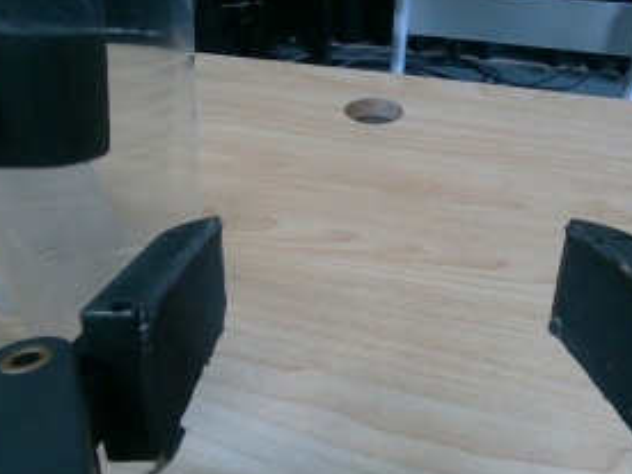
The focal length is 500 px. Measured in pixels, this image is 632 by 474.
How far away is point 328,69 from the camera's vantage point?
0.49 metres

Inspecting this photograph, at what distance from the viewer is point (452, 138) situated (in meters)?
0.38

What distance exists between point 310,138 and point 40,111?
1.013ft

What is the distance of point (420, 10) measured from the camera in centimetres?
157.0

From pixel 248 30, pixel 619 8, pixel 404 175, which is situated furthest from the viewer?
pixel 248 30

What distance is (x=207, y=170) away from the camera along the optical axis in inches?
13.78

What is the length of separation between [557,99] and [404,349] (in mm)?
317

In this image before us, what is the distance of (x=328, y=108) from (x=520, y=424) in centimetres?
30.0

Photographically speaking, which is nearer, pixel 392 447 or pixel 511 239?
pixel 392 447

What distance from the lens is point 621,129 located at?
382 mm

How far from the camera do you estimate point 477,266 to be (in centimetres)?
26.8

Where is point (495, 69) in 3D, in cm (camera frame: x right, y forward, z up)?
(72.8, 196.3, 67.6)

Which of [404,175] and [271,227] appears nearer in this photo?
[271,227]

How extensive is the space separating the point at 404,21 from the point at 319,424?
1622 millimetres

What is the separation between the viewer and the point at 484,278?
0.26m

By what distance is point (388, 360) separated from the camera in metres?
0.22

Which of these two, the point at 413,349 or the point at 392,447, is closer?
the point at 392,447

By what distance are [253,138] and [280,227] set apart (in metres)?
0.11

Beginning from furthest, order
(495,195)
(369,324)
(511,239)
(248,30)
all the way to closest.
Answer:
(248,30), (495,195), (511,239), (369,324)

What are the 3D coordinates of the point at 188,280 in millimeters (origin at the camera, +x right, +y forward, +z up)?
(-21, 84, -7)

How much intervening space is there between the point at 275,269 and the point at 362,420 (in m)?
0.10

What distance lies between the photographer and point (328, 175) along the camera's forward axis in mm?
343

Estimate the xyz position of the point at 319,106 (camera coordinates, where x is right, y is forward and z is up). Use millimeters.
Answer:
(3, 425, 112)
